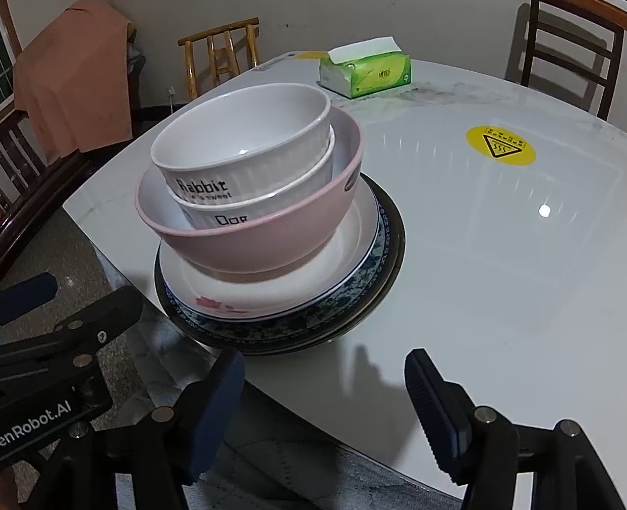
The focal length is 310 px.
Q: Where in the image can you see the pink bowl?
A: 268,238
